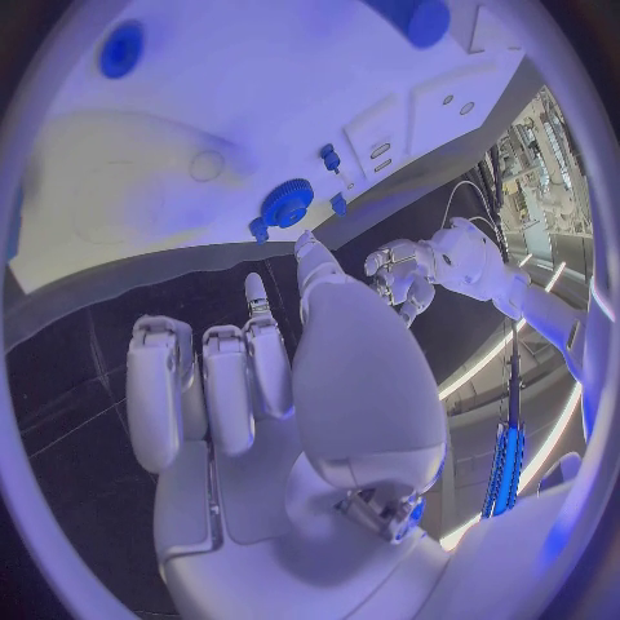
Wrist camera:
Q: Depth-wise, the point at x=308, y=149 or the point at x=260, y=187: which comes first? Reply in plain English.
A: Weighing the point at x=308, y=149 against the point at x=260, y=187 for camera distance, the nearer is the point at x=308, y=149.
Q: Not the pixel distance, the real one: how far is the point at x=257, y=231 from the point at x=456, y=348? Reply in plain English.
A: The estimated distance from the point at x=456, y=348 to the point at x=257, y=231 is 138.2 cm.
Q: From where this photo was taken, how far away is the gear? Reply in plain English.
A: The camera is separated from the gear by 16.6 cm.
